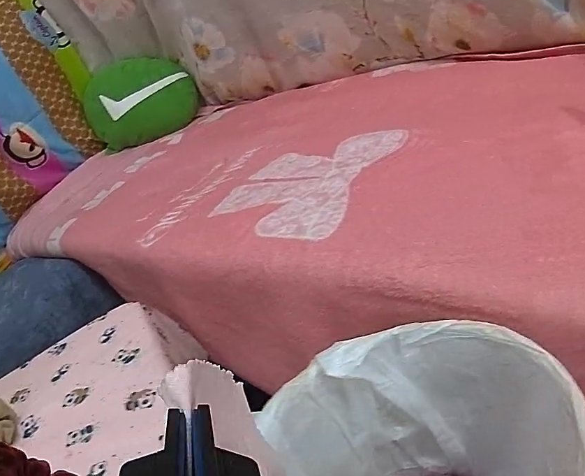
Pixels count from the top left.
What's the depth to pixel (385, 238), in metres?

0.402 m

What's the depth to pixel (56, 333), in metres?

0.741 m

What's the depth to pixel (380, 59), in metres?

0.925 m

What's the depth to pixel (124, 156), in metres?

1.138 m

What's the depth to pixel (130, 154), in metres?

1.124 m

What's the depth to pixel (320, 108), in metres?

0.824 m

